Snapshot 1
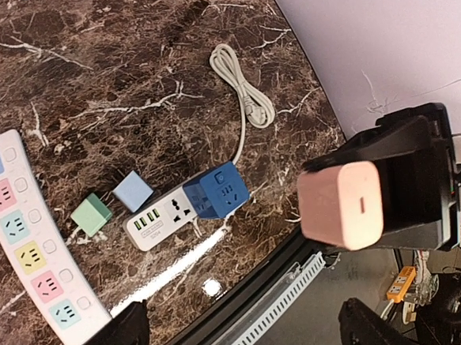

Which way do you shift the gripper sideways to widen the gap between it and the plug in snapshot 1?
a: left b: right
a: left
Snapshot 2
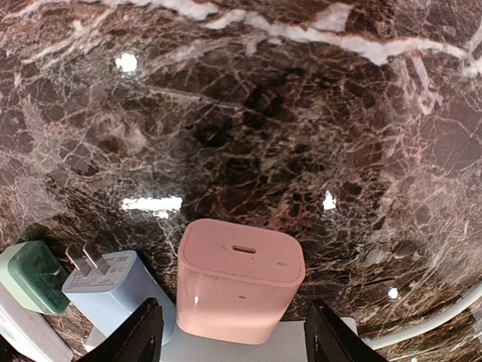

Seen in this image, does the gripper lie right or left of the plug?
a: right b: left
a: right
